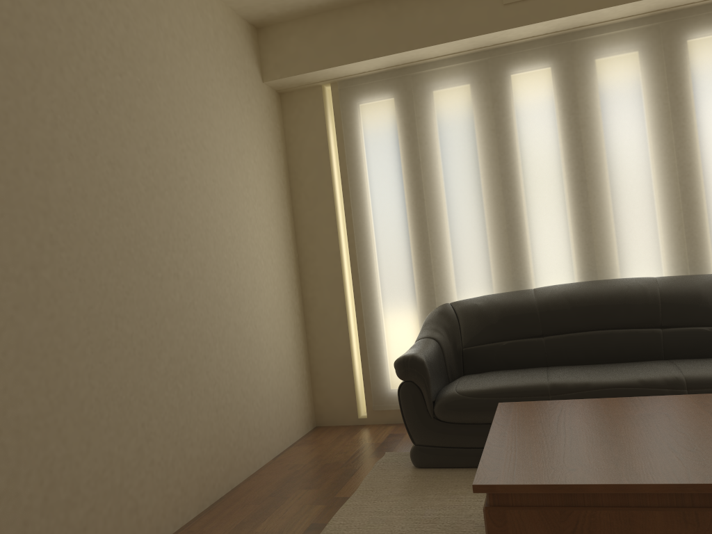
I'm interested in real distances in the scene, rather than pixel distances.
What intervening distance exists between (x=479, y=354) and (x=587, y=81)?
1965 mm

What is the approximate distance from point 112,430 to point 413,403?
5.24 feet

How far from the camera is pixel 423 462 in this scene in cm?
345

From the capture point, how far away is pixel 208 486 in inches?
128

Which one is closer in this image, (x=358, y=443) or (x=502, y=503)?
(x=502, y=503)

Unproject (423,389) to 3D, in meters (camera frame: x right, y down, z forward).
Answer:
(0.37, 0.69, 3.44)

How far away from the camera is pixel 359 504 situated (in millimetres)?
3037

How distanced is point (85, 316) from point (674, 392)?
2773 millimetres

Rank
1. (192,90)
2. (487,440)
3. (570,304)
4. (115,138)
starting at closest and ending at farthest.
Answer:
(487,440) → (115,138) → (192,90) → (570,304)

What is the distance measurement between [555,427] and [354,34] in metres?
3.08

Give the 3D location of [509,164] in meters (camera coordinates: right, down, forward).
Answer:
(1.06, -0.71, 4.28)

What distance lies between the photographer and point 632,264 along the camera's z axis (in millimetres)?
4060

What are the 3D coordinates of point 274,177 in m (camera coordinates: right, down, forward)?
(-0.60, -0.66, 4.53)

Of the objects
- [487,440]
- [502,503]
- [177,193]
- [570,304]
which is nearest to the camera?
[502,503]

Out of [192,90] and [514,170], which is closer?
[192,90]

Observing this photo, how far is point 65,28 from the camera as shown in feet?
8.58

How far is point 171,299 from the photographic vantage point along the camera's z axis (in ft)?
10.3

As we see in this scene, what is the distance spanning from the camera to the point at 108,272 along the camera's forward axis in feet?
8.86

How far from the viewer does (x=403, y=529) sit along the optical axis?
106 inches

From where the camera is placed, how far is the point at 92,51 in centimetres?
276

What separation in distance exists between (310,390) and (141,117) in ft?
8.16

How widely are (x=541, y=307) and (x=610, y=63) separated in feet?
5.56

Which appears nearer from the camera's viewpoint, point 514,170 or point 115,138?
point 115,138
